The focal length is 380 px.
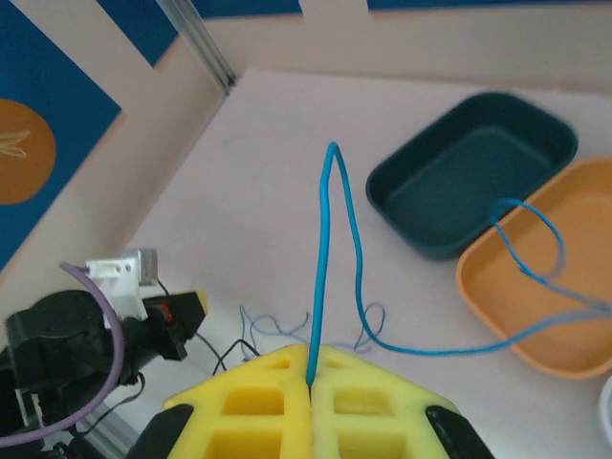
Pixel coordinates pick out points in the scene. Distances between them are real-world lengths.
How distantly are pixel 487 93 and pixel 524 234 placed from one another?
0.660 ft

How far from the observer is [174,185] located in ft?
2.483

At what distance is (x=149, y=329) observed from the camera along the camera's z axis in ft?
1.322

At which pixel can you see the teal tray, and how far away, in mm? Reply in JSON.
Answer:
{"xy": [478, 183], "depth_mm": 525}

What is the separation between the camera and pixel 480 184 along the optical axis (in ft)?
1.717

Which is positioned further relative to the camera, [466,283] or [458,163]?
[458,163]

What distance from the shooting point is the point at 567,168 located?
1.401 feet

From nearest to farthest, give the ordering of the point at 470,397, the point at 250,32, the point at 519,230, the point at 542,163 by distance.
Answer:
the point at 470,397, the point at 519,230, the point at 542,163, the point at 250,32

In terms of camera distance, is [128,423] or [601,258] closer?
[601,258]

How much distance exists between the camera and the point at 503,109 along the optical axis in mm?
517

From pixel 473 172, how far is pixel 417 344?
0.844 feet

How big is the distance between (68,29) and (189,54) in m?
0.252

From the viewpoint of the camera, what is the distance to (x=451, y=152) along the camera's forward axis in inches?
22.12

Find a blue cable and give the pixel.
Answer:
(325, 248)

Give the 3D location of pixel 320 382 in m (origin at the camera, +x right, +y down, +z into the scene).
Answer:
(0.003, 0.029, 0.071)

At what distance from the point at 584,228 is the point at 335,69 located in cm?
50.5

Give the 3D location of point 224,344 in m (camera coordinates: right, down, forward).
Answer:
(-0.117, 0.169, 0.549)

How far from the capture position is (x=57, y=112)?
2.037ft

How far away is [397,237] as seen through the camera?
0.532m
